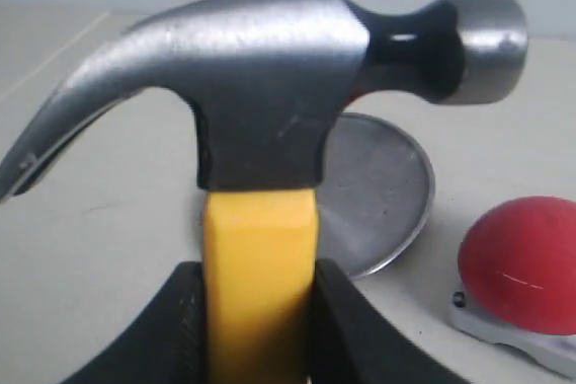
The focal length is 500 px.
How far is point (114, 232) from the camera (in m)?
0.488
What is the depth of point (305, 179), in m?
0.100
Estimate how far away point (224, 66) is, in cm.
9.0
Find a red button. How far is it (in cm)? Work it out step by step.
Position in the image: (524, 260)
Edges: (513, 200), (513, 347)
Apparent span = 347 − 200 = 147 px
Real span ≈ 8.6 cm
Distance from the camera = focal length × real span ÷ apparent span = 500 × 8.6 ÷ 147 = 29.3 cm
